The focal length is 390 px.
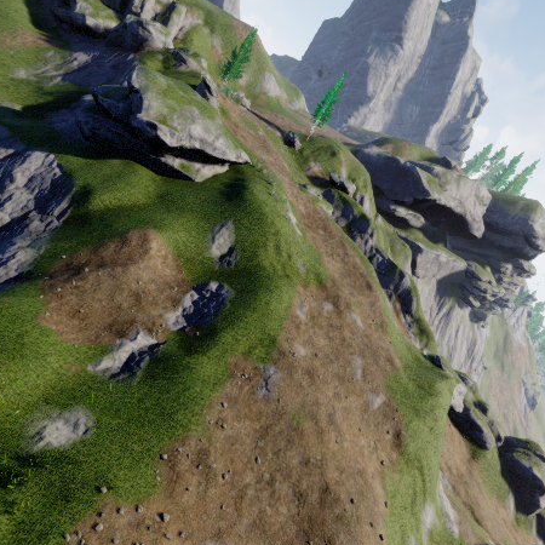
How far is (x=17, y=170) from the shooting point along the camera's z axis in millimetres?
29938

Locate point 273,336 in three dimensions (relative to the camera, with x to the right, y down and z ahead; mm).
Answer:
(-65, 4064, 24870)

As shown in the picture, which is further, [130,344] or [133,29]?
[133,29]

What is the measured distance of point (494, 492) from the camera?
4005 centimetres

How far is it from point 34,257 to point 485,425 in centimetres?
4394

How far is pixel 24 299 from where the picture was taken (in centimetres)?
2024

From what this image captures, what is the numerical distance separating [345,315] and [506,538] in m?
22.9

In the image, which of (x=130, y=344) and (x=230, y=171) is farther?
(x=230, y=171)

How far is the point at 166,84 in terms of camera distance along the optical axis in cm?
3393

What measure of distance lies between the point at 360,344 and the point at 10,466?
22.8 metres

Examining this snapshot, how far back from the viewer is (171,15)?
57714mm

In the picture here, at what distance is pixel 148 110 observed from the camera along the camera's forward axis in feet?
103

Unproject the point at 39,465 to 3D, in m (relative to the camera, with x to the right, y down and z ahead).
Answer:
(-9.05, 7.47, 14.13)

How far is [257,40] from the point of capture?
71.6 m

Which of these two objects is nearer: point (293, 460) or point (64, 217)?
point (293, 460)

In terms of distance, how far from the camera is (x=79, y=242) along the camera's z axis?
26.0m

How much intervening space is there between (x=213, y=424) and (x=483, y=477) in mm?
33995

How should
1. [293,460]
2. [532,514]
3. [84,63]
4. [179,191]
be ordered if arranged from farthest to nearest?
[84,63] → [532,514] → [179,191] → [293,460]

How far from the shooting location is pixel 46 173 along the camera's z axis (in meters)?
30.2

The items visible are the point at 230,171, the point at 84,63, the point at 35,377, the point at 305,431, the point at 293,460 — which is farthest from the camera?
the point at 84,63

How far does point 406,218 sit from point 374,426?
167 feet

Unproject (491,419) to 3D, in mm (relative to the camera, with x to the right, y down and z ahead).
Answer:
(22823, 15545, 43100)

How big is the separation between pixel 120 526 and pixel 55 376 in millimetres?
7685
